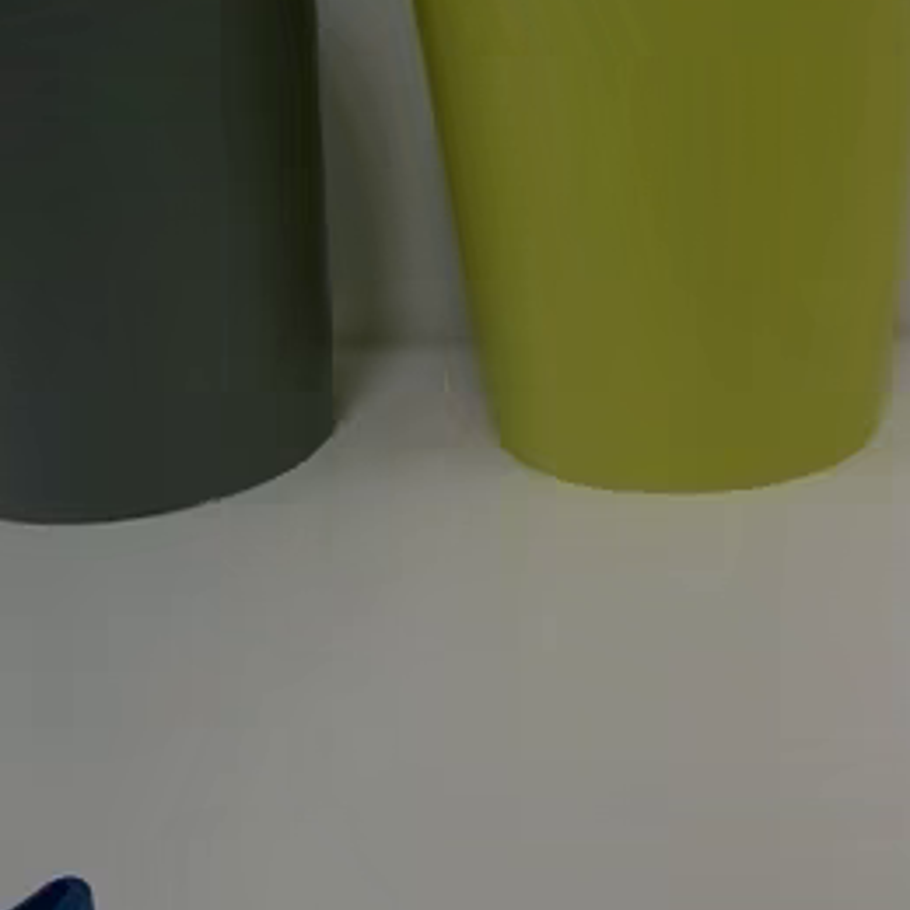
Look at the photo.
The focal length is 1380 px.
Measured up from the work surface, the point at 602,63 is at 15 cm.
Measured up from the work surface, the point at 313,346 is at 4 cm.
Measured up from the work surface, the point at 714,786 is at 0 cm.
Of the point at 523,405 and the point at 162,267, the point at 523,405 is lower.
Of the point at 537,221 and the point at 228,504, the point at 228,504 is lower.
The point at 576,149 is 13 cm above the work surface.
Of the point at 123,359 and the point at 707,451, the point at 707,451 is lower.
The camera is 21 cm above the work surface.
